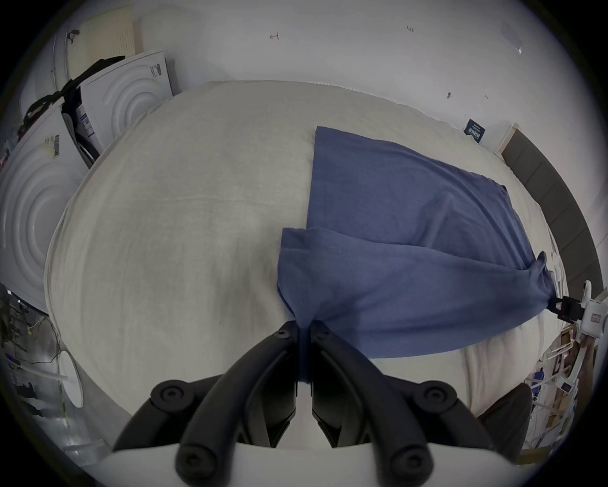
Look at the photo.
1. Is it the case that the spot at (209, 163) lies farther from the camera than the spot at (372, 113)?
No.
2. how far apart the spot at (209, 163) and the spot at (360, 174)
Around 236 millimetres.
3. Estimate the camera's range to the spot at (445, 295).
Around 153 millimetres.
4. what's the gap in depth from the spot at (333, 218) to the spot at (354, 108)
Around 215 millimetres.
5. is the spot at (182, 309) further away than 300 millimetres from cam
No.
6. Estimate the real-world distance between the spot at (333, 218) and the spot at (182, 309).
Around 191 millimetres.
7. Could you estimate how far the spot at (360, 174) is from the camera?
Around 250 millimetres.
